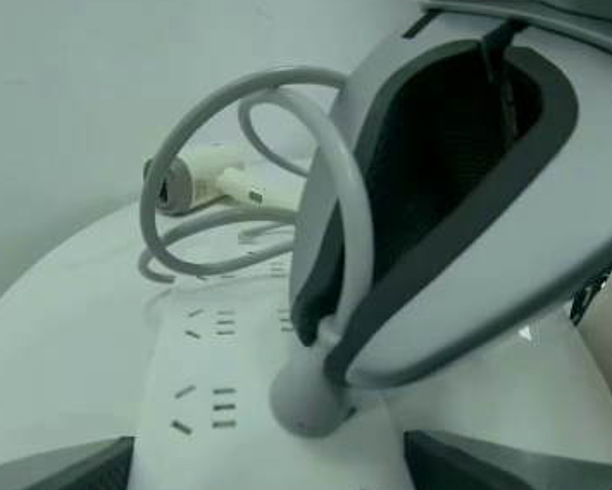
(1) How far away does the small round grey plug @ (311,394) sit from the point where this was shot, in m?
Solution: 0.078 m
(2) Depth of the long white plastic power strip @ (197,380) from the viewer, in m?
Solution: 0.083 m
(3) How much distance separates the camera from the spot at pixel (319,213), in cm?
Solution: 6.9 cm
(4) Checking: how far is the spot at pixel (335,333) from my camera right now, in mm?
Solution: 59 mm
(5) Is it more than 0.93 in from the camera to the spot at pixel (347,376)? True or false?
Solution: true
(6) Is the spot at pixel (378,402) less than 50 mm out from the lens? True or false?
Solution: false
